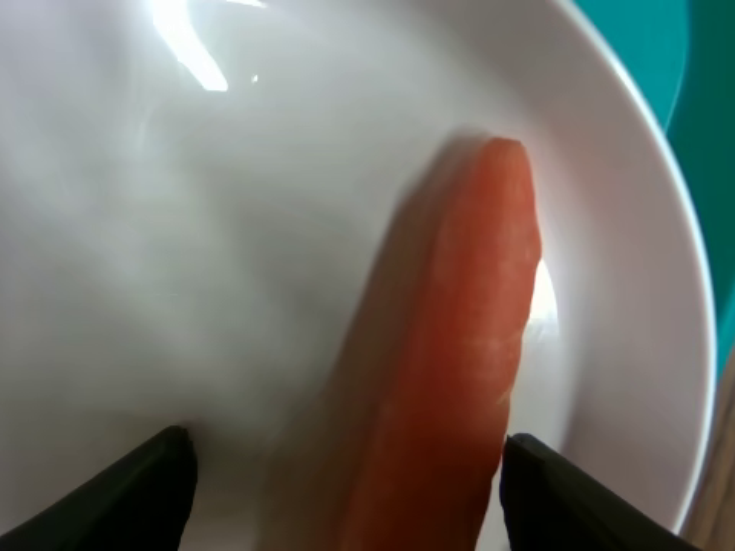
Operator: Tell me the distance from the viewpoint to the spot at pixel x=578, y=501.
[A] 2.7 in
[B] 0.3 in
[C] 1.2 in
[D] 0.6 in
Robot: A
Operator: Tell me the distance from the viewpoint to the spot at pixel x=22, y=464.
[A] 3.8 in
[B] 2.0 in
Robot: A
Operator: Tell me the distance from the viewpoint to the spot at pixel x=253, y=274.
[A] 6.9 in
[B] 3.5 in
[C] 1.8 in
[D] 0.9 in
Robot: B
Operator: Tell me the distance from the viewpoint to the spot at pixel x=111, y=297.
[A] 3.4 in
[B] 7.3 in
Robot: A
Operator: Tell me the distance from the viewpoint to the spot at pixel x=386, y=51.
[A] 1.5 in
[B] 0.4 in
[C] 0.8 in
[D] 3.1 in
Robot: D
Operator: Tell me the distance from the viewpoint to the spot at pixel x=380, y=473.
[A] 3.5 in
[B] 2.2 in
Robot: A
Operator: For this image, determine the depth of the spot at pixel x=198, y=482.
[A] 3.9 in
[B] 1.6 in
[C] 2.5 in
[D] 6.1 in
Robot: A
